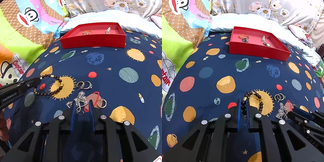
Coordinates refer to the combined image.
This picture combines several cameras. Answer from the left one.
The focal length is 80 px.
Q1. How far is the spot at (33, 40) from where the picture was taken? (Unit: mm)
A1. 347 mm.

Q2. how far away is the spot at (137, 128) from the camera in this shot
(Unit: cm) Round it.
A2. 9 cm.

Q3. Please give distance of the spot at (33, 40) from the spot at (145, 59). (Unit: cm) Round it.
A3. 54 cm.

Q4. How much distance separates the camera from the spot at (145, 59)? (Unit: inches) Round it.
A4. 7 in.

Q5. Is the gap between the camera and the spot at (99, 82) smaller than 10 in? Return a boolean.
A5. True

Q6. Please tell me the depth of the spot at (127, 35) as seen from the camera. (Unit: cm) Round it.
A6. 28 cm.

